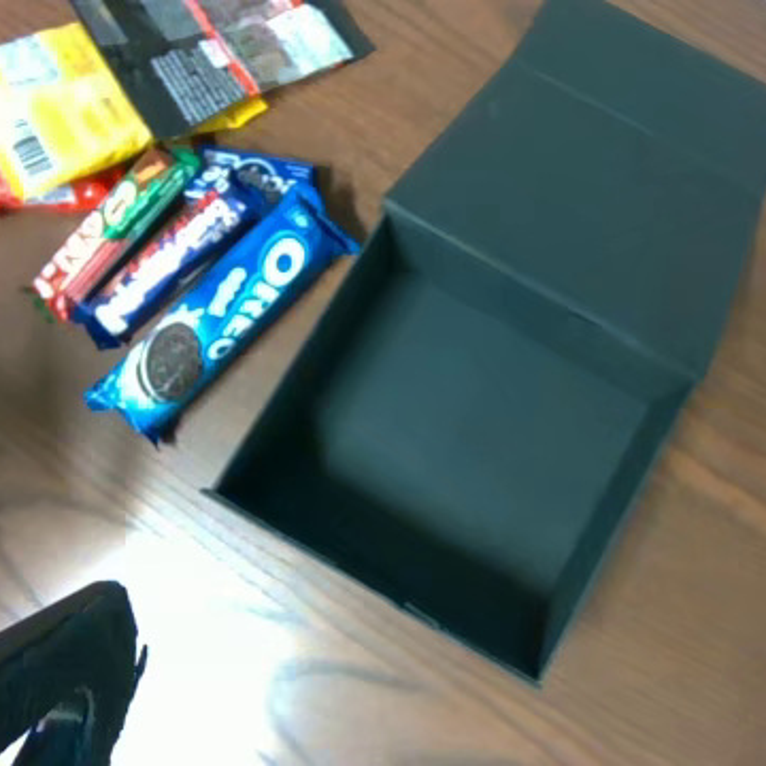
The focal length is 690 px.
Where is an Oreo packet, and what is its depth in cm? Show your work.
Pixel: (288, 247)
Endpoints: (123, 414), (324, 217)
Apparent size = sqrt((324 - 123)**2 + (414 - 217)**2) = 281 px
True size ~ 16.6 cm
Depth = focal length * true size / apparent size = 690 * 16.6 / 281 = 40.8 cm
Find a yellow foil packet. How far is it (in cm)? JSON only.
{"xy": [47, 109], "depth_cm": 41.6}
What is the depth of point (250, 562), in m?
0.42
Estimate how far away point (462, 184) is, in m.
0.41
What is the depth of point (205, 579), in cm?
42.2
